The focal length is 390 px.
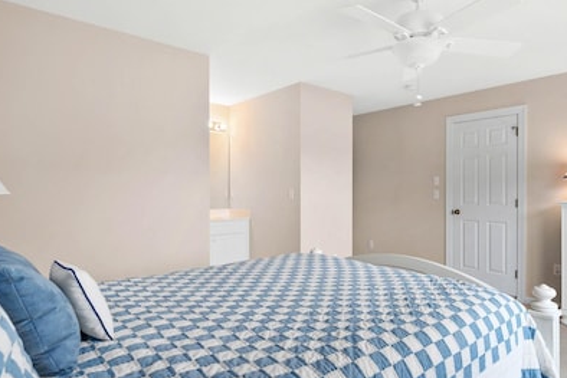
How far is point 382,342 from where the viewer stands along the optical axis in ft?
3.74

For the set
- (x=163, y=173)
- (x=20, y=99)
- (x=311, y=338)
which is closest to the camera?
(x=311, y=338)

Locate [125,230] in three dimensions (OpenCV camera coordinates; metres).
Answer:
(-1.14, 0.31, 2.99)

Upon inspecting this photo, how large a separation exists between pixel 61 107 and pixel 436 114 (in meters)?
3.83

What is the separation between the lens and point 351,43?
2969mm

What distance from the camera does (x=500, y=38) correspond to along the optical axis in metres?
2.73

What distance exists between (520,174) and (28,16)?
4.32 metres

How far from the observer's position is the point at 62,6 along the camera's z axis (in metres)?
2.61

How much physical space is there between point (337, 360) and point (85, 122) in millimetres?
2516

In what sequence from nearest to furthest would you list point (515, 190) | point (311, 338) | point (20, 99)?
1. point (311, 338)
2. point (20, 99)
3. point (515, 190)

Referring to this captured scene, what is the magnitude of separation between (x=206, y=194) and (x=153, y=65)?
1.10m

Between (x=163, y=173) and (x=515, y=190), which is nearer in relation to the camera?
(x=163, y=173)

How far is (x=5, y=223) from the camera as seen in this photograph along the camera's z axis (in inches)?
101

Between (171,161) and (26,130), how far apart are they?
943 mm

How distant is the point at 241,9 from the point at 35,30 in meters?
1.32

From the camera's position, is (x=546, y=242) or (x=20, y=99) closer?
(x=20, y=99)

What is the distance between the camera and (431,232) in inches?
182

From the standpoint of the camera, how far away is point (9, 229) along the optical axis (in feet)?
8.47

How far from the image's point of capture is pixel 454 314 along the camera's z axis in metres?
1.36

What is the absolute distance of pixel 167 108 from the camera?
3199 mm

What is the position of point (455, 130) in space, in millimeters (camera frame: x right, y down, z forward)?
(2047, -698, 4361)

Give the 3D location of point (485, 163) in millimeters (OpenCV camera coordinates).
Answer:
(2272, -290, 4086)

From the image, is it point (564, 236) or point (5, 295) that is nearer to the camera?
point (5, 295)
